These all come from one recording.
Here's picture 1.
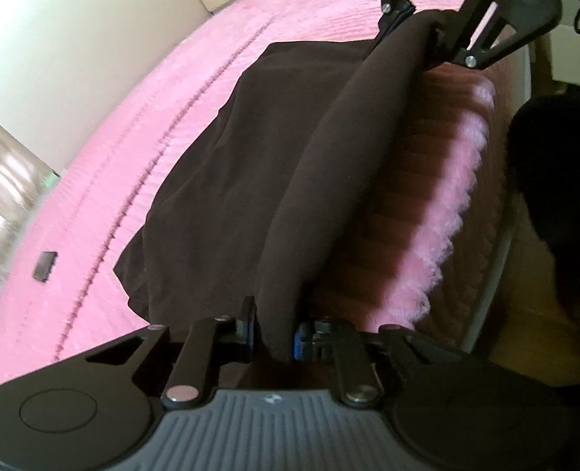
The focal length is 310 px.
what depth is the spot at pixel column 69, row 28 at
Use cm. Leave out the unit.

85.2

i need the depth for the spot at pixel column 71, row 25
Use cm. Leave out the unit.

85.4

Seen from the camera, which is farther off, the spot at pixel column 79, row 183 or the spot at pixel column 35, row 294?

spot at pixel column 79, row 183

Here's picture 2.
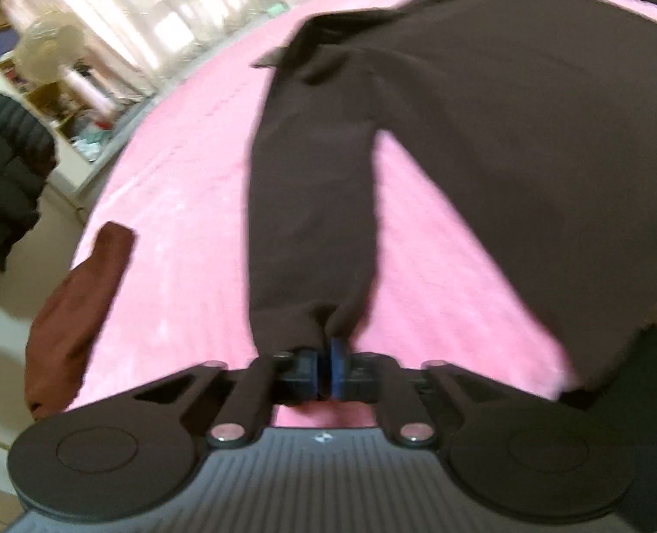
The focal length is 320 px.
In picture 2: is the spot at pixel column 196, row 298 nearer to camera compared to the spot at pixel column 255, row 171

yes

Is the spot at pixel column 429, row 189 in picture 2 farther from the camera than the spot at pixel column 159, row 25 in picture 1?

no

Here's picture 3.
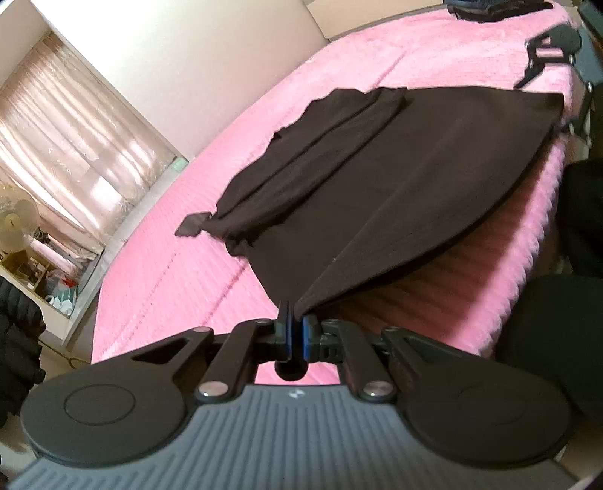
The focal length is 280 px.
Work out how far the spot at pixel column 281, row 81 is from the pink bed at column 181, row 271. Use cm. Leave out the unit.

118.1

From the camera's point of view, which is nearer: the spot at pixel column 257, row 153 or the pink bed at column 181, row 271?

pink bed at column 181, row 271

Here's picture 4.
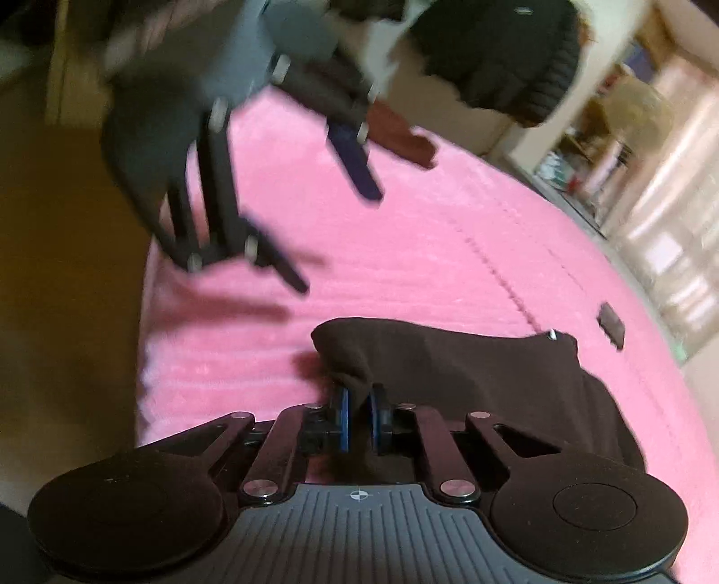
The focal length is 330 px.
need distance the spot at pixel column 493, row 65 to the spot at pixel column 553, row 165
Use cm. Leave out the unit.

104.0

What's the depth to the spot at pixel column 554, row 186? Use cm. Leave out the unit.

161.4

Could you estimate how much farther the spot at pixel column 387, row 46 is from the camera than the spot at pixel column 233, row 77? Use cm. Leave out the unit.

101.6

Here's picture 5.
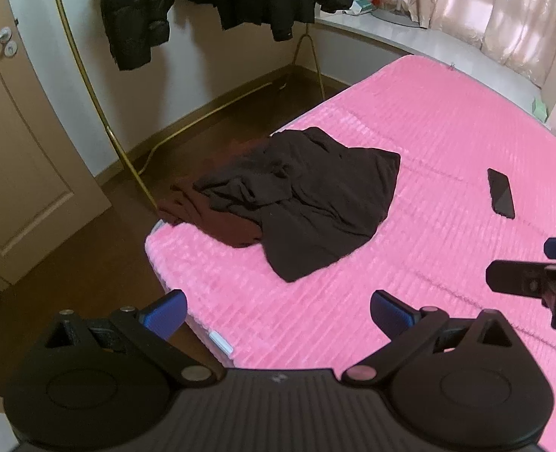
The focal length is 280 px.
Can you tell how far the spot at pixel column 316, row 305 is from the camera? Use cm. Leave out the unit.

49.2

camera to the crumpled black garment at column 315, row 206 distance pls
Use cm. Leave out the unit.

57.1

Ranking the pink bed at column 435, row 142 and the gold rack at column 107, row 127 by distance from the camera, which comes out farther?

gold rack

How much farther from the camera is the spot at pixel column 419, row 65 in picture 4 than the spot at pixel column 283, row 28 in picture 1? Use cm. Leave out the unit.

76.7

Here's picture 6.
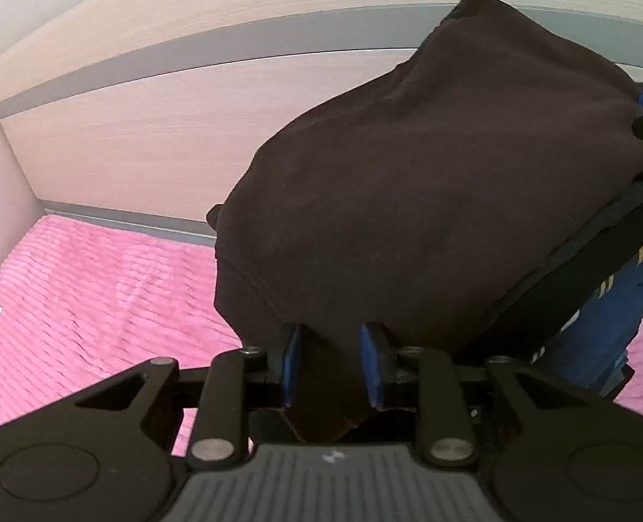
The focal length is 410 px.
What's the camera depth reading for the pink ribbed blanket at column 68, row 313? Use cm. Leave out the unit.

66.0

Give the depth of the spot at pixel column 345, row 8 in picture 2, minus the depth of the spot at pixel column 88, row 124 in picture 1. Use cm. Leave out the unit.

-53.0

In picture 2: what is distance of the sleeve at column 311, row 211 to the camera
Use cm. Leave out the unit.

20.5

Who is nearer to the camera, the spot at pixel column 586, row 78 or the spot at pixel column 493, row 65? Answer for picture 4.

spot at pixel column 493, row 65

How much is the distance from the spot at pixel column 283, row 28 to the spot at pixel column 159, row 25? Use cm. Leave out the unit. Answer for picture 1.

114.6

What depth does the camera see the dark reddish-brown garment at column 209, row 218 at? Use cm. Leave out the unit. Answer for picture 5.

57.3

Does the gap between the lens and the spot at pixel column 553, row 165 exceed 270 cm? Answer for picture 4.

no

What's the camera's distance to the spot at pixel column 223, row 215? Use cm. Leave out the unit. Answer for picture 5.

56.7

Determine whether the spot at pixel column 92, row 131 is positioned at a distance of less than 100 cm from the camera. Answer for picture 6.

yes

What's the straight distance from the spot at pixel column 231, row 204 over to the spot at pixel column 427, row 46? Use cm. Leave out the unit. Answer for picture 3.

69.5

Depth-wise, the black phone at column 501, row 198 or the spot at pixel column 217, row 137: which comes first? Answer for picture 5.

black phone at column 501, row 198

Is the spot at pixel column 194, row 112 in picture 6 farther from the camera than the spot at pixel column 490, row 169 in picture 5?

no

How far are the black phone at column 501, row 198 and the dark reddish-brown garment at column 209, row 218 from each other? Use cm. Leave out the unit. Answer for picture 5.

77.2

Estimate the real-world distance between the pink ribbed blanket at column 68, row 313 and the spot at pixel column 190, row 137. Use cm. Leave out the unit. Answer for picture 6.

41.0

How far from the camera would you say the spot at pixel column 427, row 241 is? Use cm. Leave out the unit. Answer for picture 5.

55.1

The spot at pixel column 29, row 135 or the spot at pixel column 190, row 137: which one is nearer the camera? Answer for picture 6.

spot at pixel column 190, row 137

